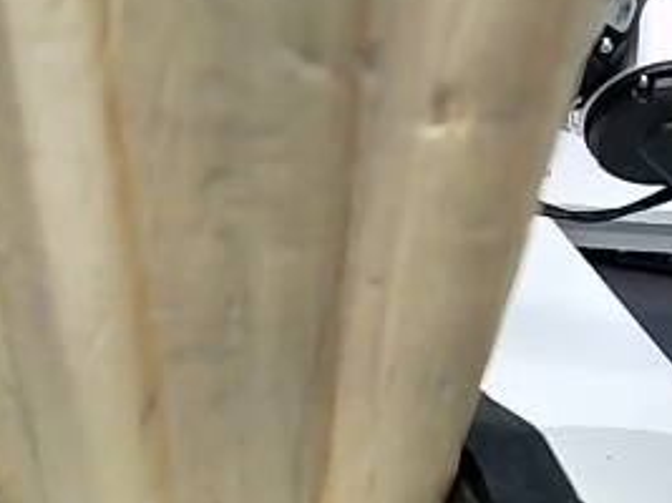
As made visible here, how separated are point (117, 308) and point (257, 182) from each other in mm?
14

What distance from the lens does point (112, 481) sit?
0.060 m

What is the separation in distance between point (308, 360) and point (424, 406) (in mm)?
10

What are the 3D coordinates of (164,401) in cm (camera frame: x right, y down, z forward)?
(-1.3, 1.2, 5.7)

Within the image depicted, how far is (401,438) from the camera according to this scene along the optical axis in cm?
6.1

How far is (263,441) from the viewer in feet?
0.195

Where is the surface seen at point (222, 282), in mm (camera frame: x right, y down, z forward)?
(-8, 2, 53)

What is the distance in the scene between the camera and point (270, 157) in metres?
0.051

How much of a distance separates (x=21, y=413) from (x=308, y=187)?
2.9 centimetres

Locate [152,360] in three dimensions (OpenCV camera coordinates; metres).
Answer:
(-0.014, 0.008, 0.055)

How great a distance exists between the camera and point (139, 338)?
0.054 metres

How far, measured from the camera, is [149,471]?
0.195 feet

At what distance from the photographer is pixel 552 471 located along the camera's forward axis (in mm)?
70

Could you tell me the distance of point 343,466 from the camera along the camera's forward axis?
6.2cm

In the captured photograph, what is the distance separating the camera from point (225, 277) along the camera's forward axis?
0.053 m
